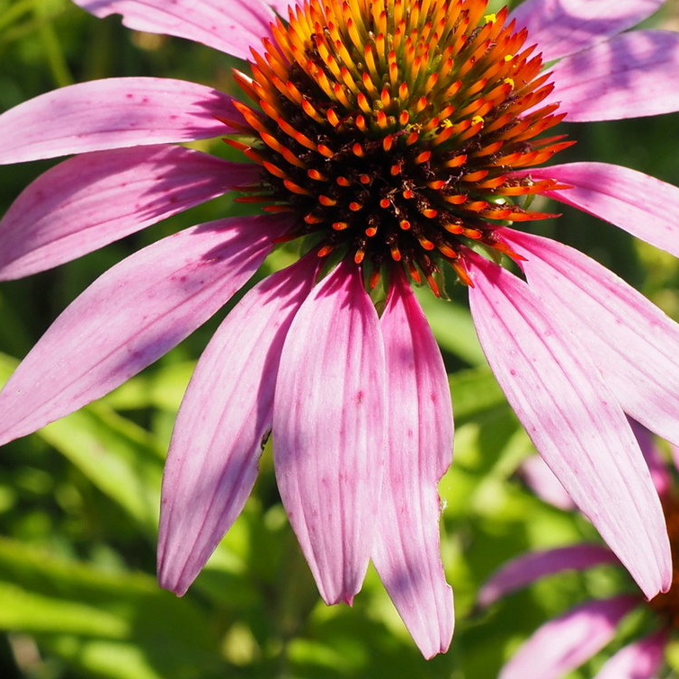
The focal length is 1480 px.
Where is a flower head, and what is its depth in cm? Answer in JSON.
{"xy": [372, 219], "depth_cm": 15.3}
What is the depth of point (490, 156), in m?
0.160
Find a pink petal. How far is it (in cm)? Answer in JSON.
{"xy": [416, 473], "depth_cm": 14.2}
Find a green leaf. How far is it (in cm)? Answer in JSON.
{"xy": [80, 436], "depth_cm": 18.5}
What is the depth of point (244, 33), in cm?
16.7
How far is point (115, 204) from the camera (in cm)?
15.5
